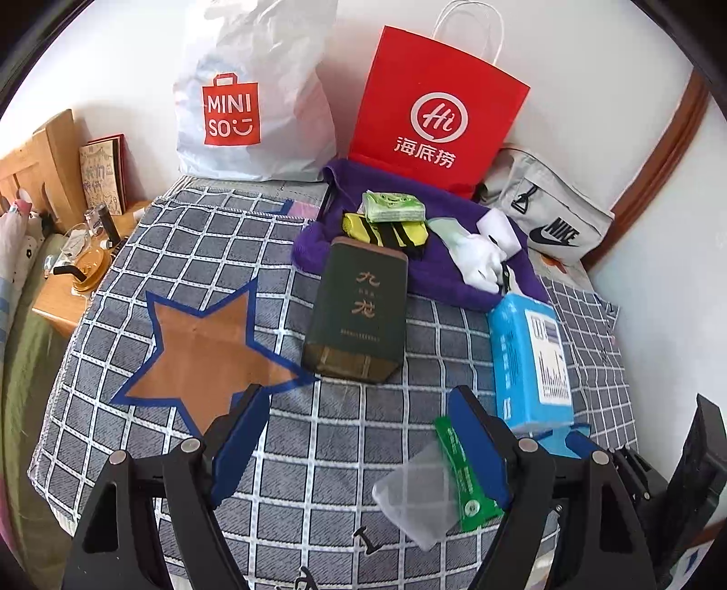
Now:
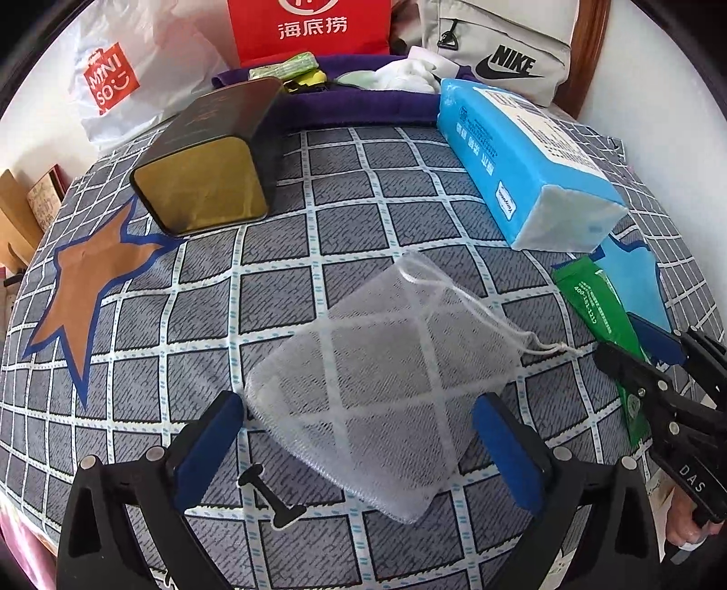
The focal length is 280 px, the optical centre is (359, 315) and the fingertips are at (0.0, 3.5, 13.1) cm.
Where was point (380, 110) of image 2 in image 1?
[458, 299]
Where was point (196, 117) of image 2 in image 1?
[358, 305]
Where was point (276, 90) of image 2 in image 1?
[405, 279]
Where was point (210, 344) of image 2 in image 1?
[345, 465]
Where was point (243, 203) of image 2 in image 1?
[363, 365]
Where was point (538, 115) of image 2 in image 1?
[554, 344]
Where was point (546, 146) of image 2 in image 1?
[544, 387]
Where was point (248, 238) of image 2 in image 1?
[368, 399]
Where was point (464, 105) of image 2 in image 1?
[513, 331]
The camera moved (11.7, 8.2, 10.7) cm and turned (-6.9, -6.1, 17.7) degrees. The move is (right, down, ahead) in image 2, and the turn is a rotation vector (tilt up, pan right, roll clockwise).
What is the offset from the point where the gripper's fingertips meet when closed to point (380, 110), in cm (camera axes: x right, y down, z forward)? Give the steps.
In image 1: (458, 299)
Lens distortion: too large to triangulate
Depth: about 19.7 cm
Right of the camera: about 1.8 cm
Down from the camera: about -18.0 cm
From the fingertips = (right, down, depth) - fingertips = (1.8, -18.0, 19.7) - (0.0, 3.5, 13.1) = (1.8, -21.5, 6.6) cm
Between the fingers? no
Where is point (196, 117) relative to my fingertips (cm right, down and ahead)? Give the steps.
In image 1: (358, 305)
Lens distortion: too large to triangulate
Depth: about 11.9 cm
Right of the camera: about -10.1 cm
Down from the camera: about -12.4 cm
From the fingertips = (right, down, depth) - fingertips = (-10.1, -12.4, 11.9) - (0.0, 3.5, 13.1) = (-10.1, -15.9, -1.2) cm
Between the fingers? no
